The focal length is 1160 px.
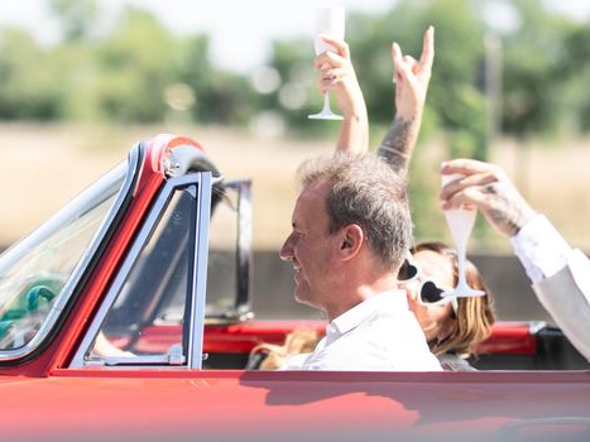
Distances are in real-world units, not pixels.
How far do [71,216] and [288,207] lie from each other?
24.8m

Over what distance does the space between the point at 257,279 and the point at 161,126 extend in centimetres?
3302

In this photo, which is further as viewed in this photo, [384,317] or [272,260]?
[272,260]

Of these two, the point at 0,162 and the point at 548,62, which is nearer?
the point at 0,162

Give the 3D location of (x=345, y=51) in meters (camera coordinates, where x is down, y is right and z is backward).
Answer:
(-0.50, 0.15, -3.46)

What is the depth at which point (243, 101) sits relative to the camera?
5614 cm

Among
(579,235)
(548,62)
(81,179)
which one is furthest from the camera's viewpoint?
(548,62)

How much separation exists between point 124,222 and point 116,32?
60.4 m

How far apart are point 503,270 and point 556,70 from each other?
3808 cm

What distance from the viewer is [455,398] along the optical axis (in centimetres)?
248

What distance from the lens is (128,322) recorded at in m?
3.93

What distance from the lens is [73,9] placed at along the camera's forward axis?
68138 mm

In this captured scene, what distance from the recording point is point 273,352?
3.89 m

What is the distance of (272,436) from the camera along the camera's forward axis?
2467mm

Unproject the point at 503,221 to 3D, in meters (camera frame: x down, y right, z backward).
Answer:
(0.00, 0.43, -2.39)

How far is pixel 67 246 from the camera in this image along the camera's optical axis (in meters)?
3.13

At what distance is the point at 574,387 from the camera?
98.8 inches

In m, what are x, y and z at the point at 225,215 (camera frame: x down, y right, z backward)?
(-0.02, -0.25, -4.21)

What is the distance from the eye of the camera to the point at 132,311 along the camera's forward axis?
13.1 feet

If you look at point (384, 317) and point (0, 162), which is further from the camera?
point (0, 162)

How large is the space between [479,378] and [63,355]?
0.96 metres

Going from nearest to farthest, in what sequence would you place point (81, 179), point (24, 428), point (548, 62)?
point (24, 428), point (81, 179), point (548, 62)

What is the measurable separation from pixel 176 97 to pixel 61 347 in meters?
40.6
